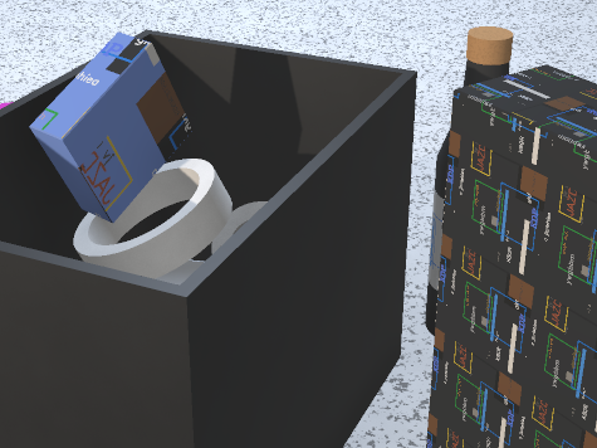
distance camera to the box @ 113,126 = 646 millimetres
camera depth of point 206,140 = 782 millimetres
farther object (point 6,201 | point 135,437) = Point 6,201
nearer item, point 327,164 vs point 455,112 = Point 455,112
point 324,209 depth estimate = 592 millimetres
